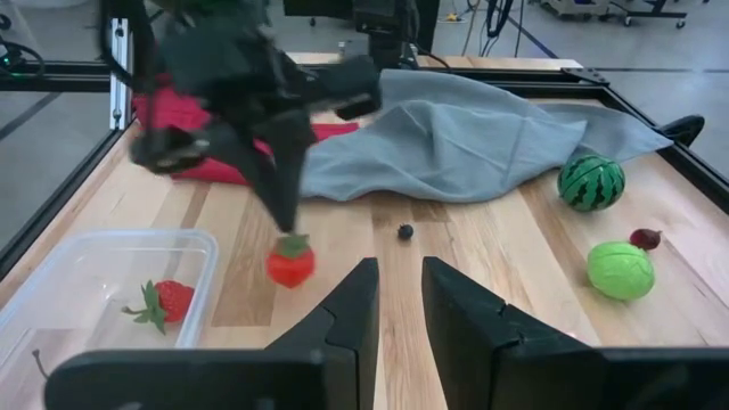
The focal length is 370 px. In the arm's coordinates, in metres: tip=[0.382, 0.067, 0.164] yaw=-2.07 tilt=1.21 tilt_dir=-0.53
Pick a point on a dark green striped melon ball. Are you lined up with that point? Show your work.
Dark green striped melon ball: pixel (590, 182)
Going straight down, the gripper lands: below the picture
Error right in the picture ≈ 0.226 m
Error up in the picture ≈ 0.226 m
Picture right, in the arm's axes = (cos(yaw), sin(yaw)) = (cos(-2.07), sin(-2.07)) = (-0.479, -0.878)
Picture up, in the arm's axes = (-sin(yaw), cos(yaw)) = (0.878, -0.479)
Move = error right × picture right + error up × picture up = 0.226 × (-0.479, -0.878) + 0.226 × (0.878, -0.479) = (0.090, -0.307) m
Target = tip + move = (0.382, 0.067) + (0.090, -0.307) = (0.472, -0.240) m
Distance to move = √(0.090² + (-0.307)²) = 0.320 m
Lined up (within 0.02 m)? 0.320 ≥ 0.02, so no
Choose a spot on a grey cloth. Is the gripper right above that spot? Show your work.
Grey cloth: pixel (459, 140)
Going straight down, the gripper lands: below the picture
Error right in the picture ≈ 0.114 m
Error up in the picture ≈ 0.323 m
Picture right, in the arm's axes = (cos(yaw), sin(yaw)) = (cos(-2.07), sin(-2.07)) = (-0.479, -0.878)
Picture up, in the arm's axes = (-sin(yaw), cos(yaw)) = (0.878, -0.479)
Move = error right × picture right + error up × picture up = 0.114 × (-0.479, -0.878) + 0.323 × (0.878, -0.479) = (0.229, -0.255) m
Target = tip + move = (0.382, 0.067) + (0.229, -0.255) = (0.611, -0.188) m
Distance to move = √(0.229² + (-0.255)²) = 0.343 m
Lined up (within 0.02 m)? 0.343 ≥ 0.02, so no
